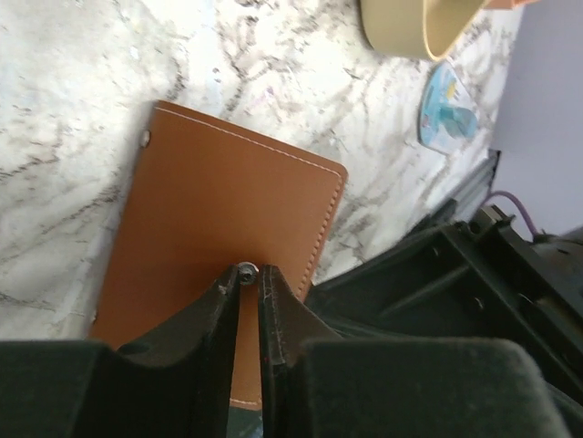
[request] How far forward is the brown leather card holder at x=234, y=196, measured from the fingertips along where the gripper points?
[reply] approximately 0.9 in
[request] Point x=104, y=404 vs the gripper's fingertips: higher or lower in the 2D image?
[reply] lower
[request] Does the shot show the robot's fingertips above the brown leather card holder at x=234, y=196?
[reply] no
